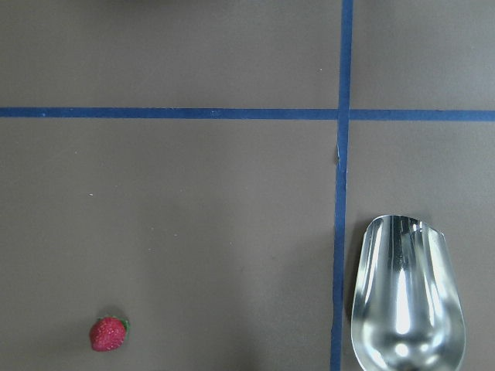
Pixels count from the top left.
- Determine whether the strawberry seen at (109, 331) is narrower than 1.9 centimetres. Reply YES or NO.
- NO
